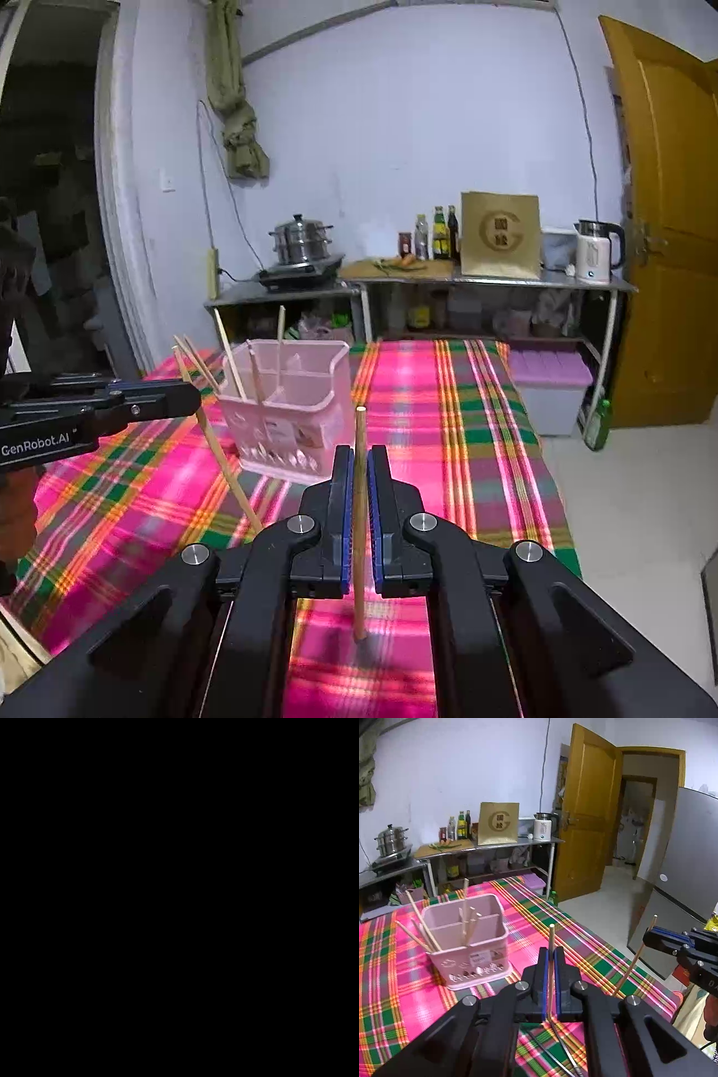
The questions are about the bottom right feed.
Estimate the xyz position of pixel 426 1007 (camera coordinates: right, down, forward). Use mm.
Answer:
(-218, 202, 219)

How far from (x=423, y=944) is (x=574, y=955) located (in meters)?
0.314

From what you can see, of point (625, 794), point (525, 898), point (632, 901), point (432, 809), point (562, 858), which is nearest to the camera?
point (525, 898)

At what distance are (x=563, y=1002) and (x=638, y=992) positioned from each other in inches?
12.94

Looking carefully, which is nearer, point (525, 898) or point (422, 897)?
point (525, 898)

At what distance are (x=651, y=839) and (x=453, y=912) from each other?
3.058 meters

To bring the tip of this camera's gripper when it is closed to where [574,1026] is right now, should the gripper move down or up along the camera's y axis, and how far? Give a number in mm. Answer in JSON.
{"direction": "down", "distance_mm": 179}

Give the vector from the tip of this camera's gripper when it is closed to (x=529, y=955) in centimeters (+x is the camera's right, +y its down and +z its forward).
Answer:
(-2.9, 8.8, 23.7)

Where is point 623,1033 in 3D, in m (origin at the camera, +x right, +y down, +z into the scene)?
(0.036, 0.059, 0.050)

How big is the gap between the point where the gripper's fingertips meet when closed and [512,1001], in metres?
0.065

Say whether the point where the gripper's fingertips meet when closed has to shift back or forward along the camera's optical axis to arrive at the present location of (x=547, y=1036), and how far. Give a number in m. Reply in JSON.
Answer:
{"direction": "forward", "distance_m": 0.082}

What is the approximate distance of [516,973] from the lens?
321 mm

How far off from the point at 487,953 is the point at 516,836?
43.39 inches

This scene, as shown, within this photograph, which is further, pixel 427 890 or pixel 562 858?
pixel 562 858

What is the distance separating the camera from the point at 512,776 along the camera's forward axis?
51.52 inches

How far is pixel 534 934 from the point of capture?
1.403ft

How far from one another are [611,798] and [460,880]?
179.6 cm

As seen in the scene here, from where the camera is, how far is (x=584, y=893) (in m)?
2.076

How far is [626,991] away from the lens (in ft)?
0.923

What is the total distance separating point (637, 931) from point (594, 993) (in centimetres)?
137.0

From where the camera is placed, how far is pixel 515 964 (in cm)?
34.4

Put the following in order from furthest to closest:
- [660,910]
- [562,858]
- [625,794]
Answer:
[625,794], [562,858], [660,910]

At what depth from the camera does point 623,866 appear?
340.4 centimetres

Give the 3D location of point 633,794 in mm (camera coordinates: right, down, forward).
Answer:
(1942, -2210, 2679)

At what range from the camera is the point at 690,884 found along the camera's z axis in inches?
29.04

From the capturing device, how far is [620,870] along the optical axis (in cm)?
314.2
